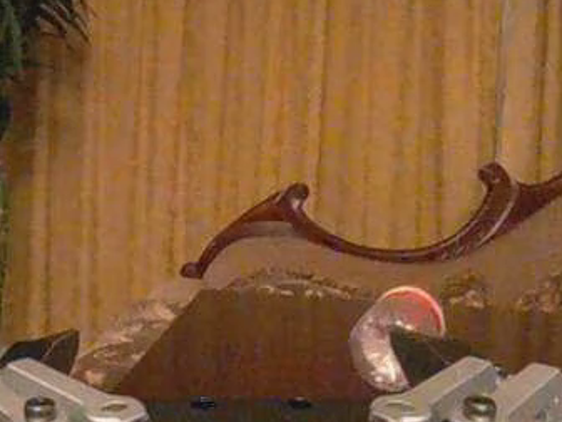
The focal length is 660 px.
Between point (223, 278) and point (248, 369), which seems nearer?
point (248, 369)

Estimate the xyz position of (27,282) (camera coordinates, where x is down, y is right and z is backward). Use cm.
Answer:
(28.6, -101.6, -255.2)

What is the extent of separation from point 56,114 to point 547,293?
71.83 inches

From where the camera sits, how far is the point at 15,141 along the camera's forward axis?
248.2 centimetres

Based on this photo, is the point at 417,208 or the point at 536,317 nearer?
the point at 536,317

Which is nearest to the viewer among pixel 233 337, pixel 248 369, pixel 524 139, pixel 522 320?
pixel 248 369

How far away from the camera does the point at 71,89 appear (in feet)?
8.19

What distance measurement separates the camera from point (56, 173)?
2.52m

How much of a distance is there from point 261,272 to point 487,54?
1246 mm

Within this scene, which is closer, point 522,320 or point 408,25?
point 522,320

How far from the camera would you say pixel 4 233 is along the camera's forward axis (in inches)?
78.40

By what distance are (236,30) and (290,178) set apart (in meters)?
0.59

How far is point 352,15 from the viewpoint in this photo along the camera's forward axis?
2454 mm

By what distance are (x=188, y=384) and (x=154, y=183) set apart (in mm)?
2102

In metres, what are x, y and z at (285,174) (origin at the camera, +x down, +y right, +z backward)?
(-0.137, 0.011, -2.506)

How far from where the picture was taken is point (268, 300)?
2.591ft

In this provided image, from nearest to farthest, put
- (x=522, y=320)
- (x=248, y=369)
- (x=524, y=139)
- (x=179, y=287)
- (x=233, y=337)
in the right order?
1. (x=248, y=369)
2. (x=233, y=337)
3. (x=522, y=320)
4. (x=179, y=287)
5. (x=524, y=139)

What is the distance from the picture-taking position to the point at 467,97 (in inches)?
96.21

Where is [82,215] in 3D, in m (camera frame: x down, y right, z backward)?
(0.017, -0.786, -2.541)

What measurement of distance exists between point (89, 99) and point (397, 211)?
125.7 cm

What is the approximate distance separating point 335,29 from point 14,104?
1.27 metres

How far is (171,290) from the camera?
183.8cm

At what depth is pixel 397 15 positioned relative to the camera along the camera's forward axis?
2451 mm
